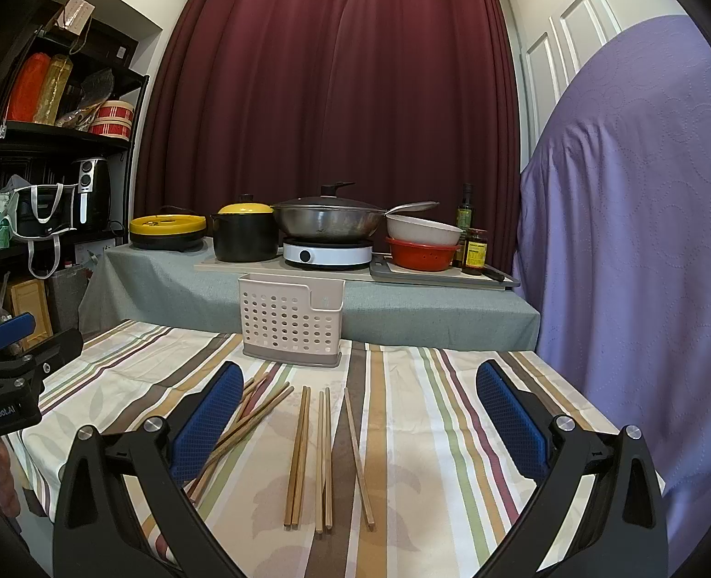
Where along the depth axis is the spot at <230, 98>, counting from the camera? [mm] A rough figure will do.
Approximately 978 millimetres.
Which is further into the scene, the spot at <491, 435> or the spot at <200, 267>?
The spot at <200, 267>, I'd say.
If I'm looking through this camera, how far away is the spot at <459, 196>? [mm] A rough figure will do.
It's about 1080 millimetres away.
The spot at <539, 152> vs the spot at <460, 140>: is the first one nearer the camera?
yes
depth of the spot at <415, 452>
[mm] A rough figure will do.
Somewhere near 289 millimetres.
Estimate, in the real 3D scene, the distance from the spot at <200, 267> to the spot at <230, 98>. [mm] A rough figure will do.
I get 854 millimetres.
